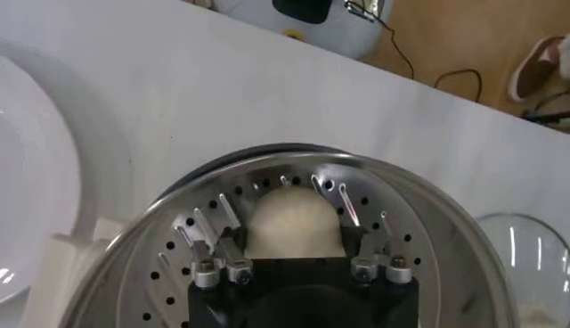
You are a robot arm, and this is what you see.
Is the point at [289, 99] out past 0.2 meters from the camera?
Yep.

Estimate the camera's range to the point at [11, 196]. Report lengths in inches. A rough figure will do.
About 13 inches.

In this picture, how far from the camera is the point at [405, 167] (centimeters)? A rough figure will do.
About 41 centimeters.

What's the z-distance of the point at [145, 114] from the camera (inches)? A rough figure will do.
About 14 inches.

